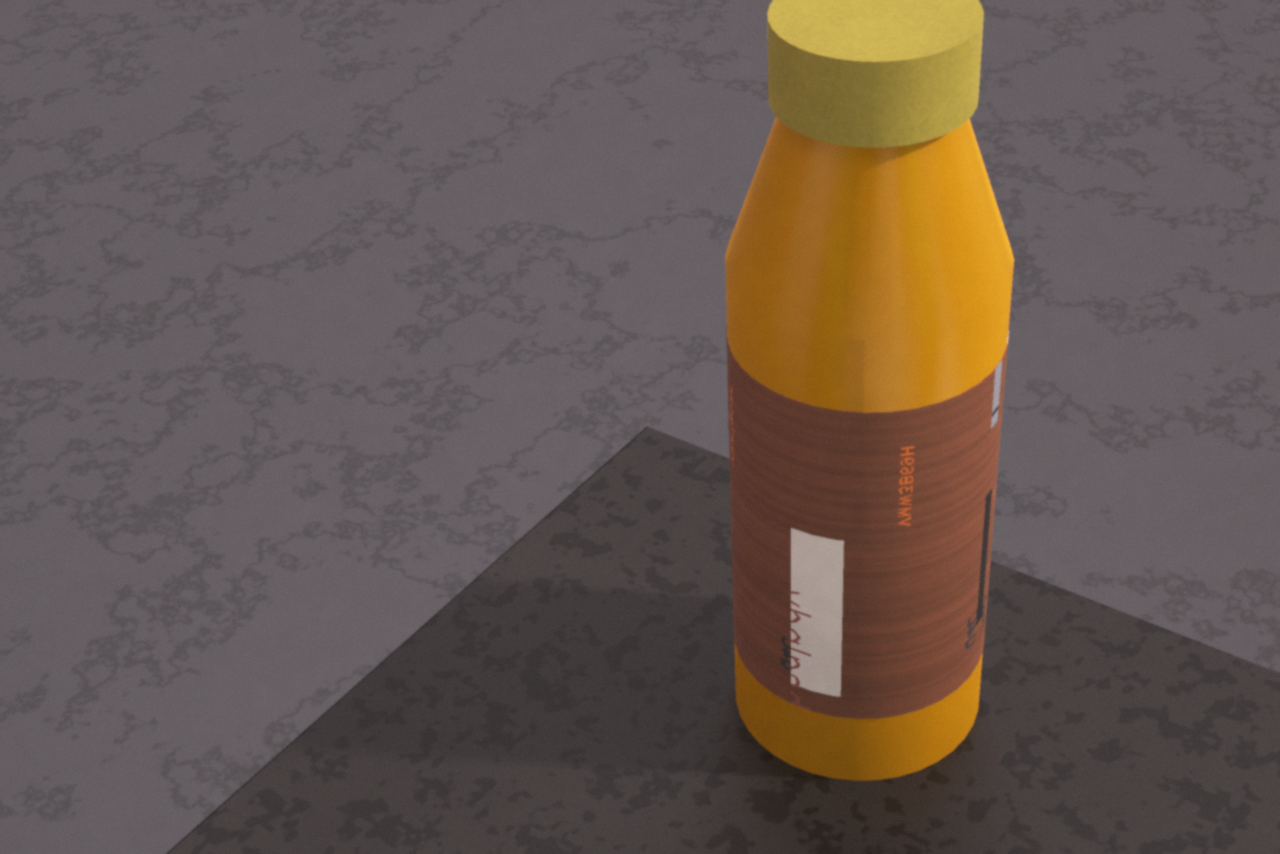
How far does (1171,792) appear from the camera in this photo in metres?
0.33

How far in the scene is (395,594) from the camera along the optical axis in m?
1.69

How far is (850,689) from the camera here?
325 mm

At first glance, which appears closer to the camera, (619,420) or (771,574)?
(771,574)

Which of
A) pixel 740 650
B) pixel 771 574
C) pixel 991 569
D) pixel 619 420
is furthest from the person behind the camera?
pixel 619 420

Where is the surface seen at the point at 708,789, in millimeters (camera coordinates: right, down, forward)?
(12, 62, 337)

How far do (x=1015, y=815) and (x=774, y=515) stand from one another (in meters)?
0.07

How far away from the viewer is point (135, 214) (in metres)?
2.23

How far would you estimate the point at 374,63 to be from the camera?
2.51 metres

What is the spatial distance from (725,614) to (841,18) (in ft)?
0.44

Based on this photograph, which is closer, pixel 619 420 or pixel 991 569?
pixel 991 569

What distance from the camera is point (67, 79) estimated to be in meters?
2.51

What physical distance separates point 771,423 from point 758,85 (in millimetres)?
2154

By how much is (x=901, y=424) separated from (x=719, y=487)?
114 mm

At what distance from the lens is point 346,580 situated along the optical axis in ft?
5.61

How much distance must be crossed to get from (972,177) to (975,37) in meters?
0.02

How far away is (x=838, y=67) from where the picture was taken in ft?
0.87

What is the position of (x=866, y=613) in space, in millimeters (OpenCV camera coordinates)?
(36, 30, 314)

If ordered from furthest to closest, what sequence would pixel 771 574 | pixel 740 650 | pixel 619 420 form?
pixel 619 420
pixel 740 650
pixel 771 574

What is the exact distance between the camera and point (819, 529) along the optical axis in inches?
12.04

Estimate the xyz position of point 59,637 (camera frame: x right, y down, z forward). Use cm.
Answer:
(-49.1, 17.8, 166.9)

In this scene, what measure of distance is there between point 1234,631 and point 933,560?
1378mm

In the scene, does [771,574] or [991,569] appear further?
[991,569]
